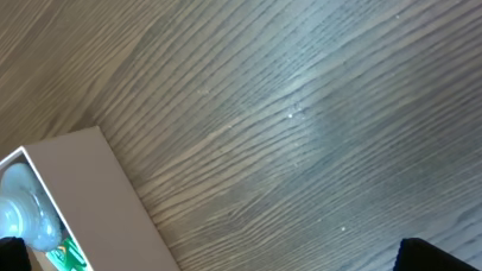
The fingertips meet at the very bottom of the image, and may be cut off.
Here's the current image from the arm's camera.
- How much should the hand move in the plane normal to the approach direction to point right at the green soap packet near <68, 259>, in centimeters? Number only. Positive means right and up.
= (-15.6, -25.0)
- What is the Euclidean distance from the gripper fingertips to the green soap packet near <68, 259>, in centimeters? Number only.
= 38.9
